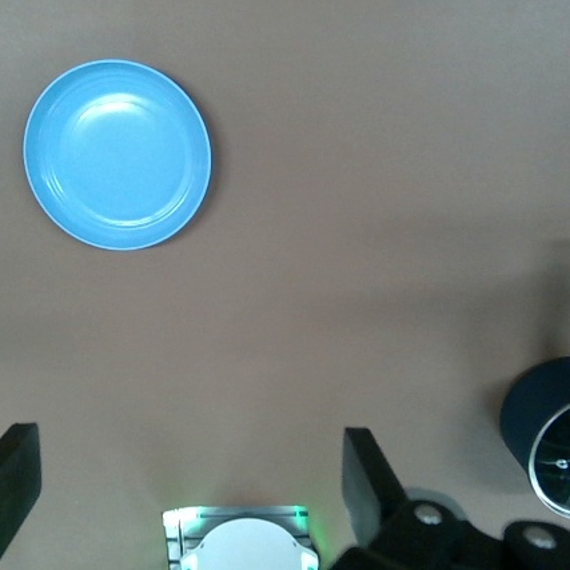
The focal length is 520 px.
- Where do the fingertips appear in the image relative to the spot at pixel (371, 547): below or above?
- Above
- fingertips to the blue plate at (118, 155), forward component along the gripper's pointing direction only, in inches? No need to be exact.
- Around 16in
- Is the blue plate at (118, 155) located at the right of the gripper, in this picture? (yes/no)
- No
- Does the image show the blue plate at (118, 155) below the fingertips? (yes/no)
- No
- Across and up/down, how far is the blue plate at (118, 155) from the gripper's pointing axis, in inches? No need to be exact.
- Left: 4in, then up: 5in
